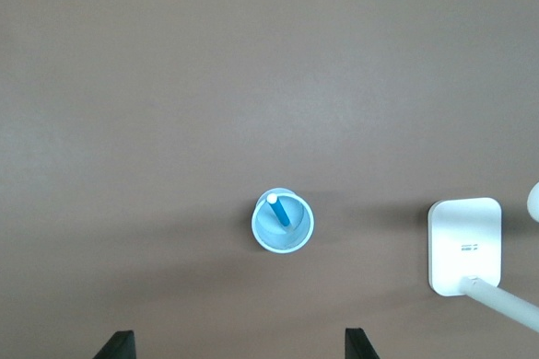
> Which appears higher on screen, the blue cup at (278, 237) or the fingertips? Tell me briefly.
In the picture, the blue cup at (278, 237) appears higher than the fingertips.
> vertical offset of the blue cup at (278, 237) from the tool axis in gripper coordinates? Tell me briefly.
Move the gripper 0.039m down.
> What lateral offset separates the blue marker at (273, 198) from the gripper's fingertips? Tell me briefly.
It comes to 0.026m to the right.
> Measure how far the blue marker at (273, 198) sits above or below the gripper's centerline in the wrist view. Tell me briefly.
Nudge it 0.034m up.
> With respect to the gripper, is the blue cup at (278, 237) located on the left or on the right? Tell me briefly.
Right, I think.
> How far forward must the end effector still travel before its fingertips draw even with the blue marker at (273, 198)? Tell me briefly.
About 0.326m along the axis.
